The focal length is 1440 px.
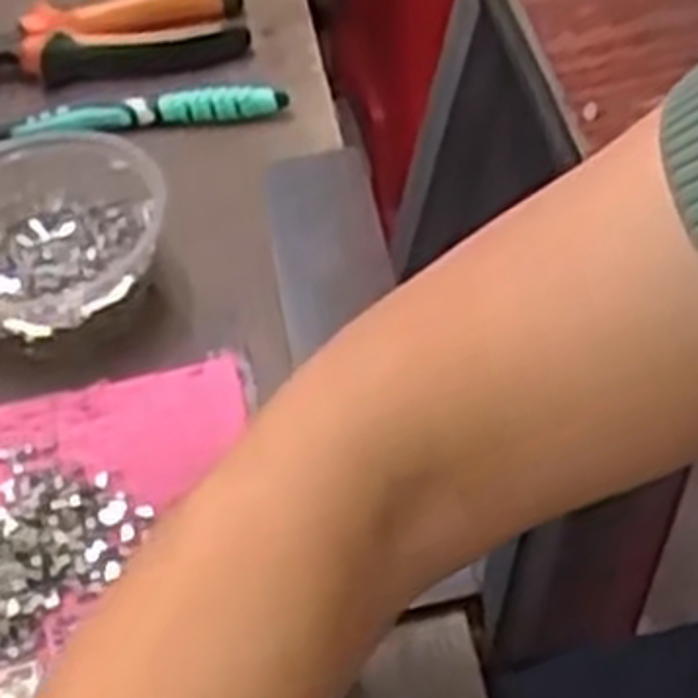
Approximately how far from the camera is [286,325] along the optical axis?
0.590 meters

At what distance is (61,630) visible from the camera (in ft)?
1.629

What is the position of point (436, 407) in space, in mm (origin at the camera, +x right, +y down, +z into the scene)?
(23, 15, 378)

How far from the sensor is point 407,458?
383 millimetres

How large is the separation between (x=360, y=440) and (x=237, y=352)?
0.209 m

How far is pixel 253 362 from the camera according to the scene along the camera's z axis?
0.584 metres

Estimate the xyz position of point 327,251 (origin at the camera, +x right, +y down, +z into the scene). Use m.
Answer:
(-0.009, -0.041, 0.607)

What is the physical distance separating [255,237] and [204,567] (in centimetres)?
27.9

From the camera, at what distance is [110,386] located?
1.860 feet

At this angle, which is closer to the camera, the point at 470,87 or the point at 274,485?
the point at 274,485

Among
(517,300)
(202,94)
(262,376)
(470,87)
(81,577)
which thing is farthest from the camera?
(470,87)

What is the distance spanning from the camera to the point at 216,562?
1.224 ft

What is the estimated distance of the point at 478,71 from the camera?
3.149 ft

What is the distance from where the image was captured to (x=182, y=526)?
1.255 ft

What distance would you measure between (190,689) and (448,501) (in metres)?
0.086

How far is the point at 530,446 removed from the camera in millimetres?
385

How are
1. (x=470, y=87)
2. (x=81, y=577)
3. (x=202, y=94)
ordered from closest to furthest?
(x=81, y=577) → (x=202, y=94) → (x=470, y=87)

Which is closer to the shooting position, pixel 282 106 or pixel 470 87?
pixel 282 106

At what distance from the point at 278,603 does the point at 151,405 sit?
0.206 m

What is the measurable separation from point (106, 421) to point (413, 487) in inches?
8.02

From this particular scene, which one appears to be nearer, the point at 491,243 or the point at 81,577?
the point at 491,243

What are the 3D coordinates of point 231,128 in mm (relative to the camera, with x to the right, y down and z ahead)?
(-57, -106, 690)

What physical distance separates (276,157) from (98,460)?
0.193 meters
